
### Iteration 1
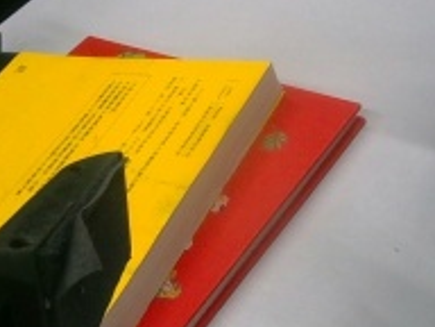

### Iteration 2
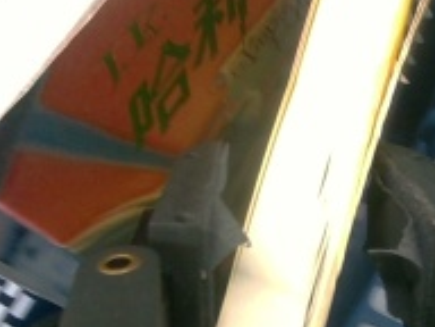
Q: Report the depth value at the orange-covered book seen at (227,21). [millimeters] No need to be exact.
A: 125 mm.
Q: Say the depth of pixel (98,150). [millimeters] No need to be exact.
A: 102 mm.
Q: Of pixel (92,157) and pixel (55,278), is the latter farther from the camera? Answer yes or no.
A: Yes.
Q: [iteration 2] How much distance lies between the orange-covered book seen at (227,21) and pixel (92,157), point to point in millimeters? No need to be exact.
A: 51 mm.
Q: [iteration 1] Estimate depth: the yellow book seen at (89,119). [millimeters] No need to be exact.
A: 261 mm.
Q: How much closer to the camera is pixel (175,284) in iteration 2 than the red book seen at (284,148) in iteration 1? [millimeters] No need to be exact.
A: 132 mm.
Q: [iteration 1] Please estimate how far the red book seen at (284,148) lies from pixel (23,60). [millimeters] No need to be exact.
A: 231 mm.
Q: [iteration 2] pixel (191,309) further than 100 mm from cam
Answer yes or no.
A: No.
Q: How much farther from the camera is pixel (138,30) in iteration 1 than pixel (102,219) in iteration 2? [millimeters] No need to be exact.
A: 258 mm.
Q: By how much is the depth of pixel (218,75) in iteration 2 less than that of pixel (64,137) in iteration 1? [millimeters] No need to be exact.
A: 128 mm.
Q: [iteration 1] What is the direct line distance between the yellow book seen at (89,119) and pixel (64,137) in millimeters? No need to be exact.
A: 16 mm.
